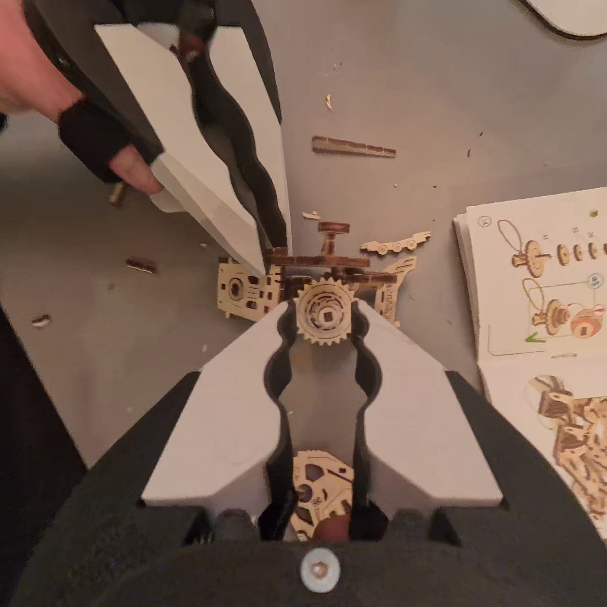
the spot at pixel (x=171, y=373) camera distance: 20.4 cm.
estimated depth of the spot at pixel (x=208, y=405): 8.2 cm.
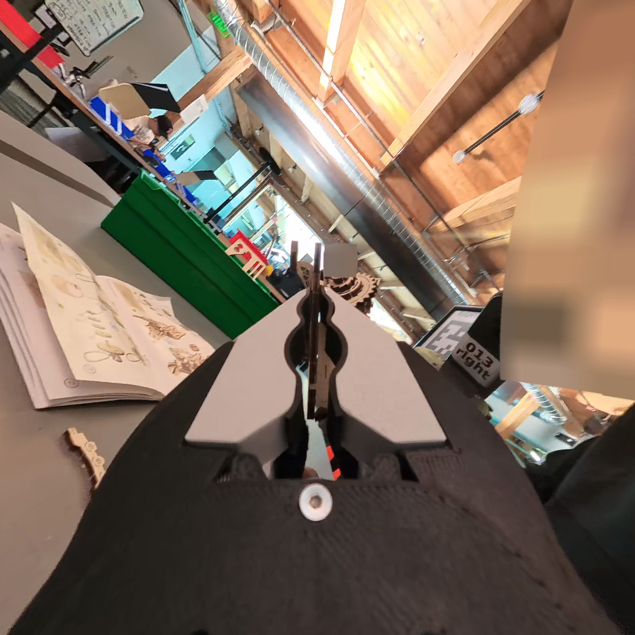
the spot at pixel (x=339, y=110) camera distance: 391.8 cm.
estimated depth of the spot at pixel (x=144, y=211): 38.7 cm.
